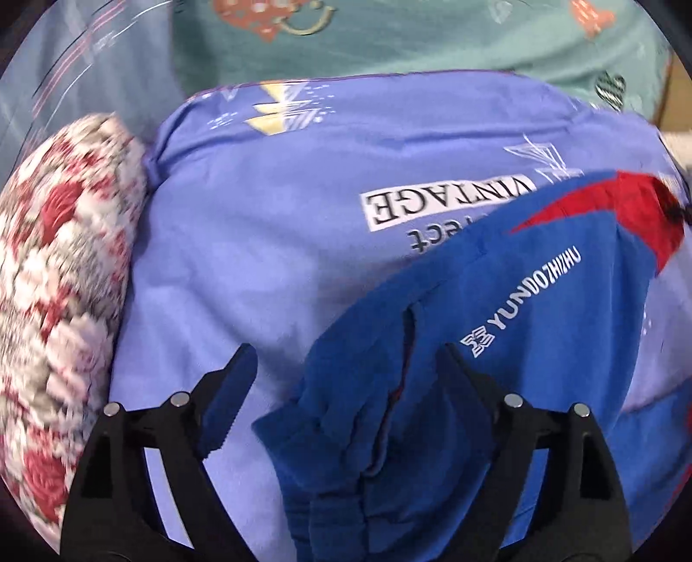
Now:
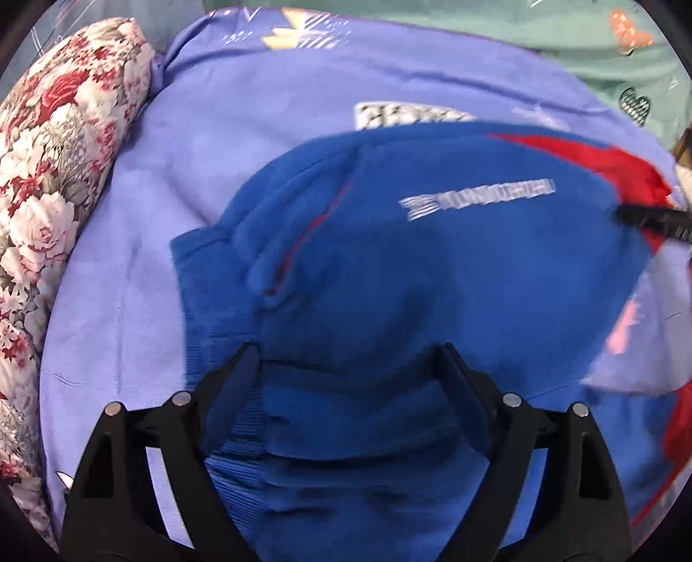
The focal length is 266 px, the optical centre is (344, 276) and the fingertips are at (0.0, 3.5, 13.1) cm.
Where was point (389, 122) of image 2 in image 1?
[397, 210]
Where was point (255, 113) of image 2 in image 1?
[262, 213]
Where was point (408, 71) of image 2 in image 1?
[399, 138]
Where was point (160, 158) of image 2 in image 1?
[181, 268]
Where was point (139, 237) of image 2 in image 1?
[184, 353]
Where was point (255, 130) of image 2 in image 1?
[268, 234]
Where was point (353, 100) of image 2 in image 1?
[356, 188]
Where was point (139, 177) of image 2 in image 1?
[167, 294]
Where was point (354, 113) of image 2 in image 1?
[361, 203]
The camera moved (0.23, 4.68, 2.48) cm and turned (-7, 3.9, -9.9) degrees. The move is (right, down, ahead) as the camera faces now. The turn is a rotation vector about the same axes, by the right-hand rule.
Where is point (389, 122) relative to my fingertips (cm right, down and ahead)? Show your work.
Same point in image 1: (397, 210)
Lens distortion: too large to triangulate
Depth ≈ 18.0 cm
Right of the camera ≈ 3.4 cm
Down from the camera ≈ -12.0 cm
Offset = (right, down, depth) - fingertips = (3.4, -12.0, 18.0) - (0.0, 3.5, 13.1) = (3.4, -15.5, 4.9) cm
Between the fingers? no
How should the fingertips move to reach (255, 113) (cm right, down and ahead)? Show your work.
Same point in image 1: (262, 213)
Lens distortion: too large to triangulate
Depth ≈ 19.1 cm
Right of the camera ≈ -7.8 cm
Down from the camera ≈ -14.3 cm
Offset = (right, down, depth) - fingertips = (-7.8, -14.3, 19.1) - (0.0, 3.5, 13.1) = (-7.8, -17.8, 6.0) cm
Between the fingers? no
